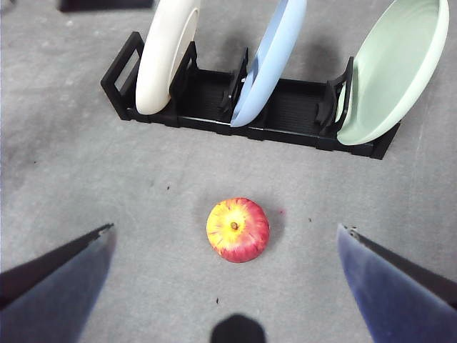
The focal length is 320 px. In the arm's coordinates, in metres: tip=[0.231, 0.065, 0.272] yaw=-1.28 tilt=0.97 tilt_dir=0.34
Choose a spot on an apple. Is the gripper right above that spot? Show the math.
Apple: pixel (237, 229)
Where the gripper would land: (247, 331)
Error right in the picture ≈ -0.008 m
Error up in the picture ≈ 0.090 m
Picture right, in the arm's axes = (cos(yaw), sin(yaw)) = (cos(-1.28), sin(-1.28)) = (0.287, -0.958)
Picture up, in the arm's axes = (-sin(yaw), cos(yaw)) = (0.958, 0.287)
Move = error right · picture right + error up · picture up = -0.008 · (0.287, -0.958) + 0.090 · (0.958, 0.287) = (0.084, 0.033) m
Goal = tip + move = (0.231, 0.065) + (0.084, 0.033) = (0.315, 0.098) m
Length of the move = √(0.084² + 0.033²) = 0.090 m
Lined up (within 0.02 m)? 0.090 ≥ 0.02, so no
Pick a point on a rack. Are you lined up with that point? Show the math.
Rack: pixel (208, 96)
Where the gripper would land: (247, 331)
Error right in the picture ≈ -0.058 m
Error up in the picture ≈ 0.340 m
Picture right, in the arm's axes = (cos(yaw), sin(yaw)) = (cos(-1.28), sin(-1.28)) = (0.287, -0.958)
Picture up, in the arm's axes = (-sin(yaw), cos(yaw)) = (0.958, 0.287)
Move = error right · picture right + error up · picture up = -0.058 · (0.287, -0.958) + 0.340 · (0.958, 0.287) = (0.309, 0.153) m
Goal = tip + move = (0.231, 0.065) + (0.309, 0.153) = (0.540, 0.218) m
Length of the move = √(0.309² + 0.153²) = 0.345 m
Lined up (within 0.02 m)? 0.345 ≥ 0.02, so no
